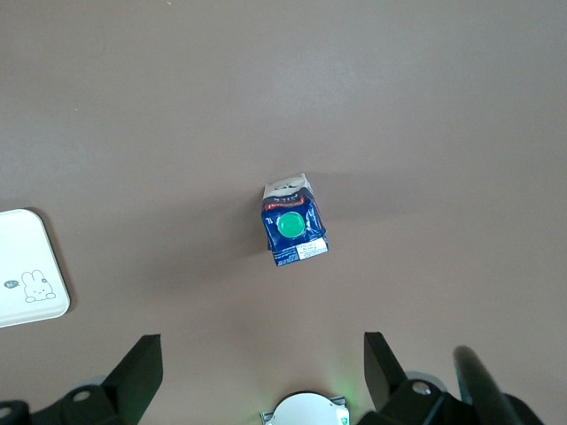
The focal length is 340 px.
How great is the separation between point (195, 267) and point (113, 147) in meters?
0.261

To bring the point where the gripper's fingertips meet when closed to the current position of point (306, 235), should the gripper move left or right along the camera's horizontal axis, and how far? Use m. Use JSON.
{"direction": "right", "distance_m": 0.037}

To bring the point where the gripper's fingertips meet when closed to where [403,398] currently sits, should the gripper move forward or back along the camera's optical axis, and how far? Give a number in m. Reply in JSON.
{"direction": "back", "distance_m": 0.063}

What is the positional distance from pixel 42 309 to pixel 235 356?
389mm

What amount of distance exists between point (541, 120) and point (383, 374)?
2.223 feet

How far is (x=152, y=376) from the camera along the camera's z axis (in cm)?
14.1

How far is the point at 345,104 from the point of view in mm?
590

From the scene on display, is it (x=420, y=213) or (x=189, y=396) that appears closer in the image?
(x=420, y=213)

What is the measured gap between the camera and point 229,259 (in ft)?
2.140

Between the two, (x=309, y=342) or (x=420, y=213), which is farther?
(x=309, y=342)

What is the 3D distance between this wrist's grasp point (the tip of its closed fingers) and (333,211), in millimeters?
484

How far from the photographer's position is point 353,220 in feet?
2.094

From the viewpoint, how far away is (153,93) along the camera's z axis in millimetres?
580

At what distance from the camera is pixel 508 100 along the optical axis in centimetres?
59.3

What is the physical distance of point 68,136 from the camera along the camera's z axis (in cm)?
59.4

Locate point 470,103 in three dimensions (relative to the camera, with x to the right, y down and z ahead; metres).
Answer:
(0.323, -0.193, 0.593)

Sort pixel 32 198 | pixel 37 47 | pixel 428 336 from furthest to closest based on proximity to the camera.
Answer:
pixel 428 336, pixel 32 198, pixel 37 47

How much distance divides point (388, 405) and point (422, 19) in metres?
0.626

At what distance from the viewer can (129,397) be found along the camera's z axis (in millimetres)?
119

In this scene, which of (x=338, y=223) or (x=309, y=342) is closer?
(x=338, y=223)

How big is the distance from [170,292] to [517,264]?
0.681m

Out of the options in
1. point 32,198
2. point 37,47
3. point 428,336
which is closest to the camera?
point 37,47

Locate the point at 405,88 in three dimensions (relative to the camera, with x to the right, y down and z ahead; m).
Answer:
(0.205, -0.216, 0.585)

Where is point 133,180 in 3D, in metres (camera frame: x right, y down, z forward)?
(-0.273, -0.061, 0.614)

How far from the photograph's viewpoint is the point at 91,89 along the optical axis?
57.6 cm

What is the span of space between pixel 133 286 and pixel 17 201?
257 millimetres

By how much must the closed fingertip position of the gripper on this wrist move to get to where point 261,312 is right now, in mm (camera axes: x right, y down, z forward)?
(-36, 135, 515)
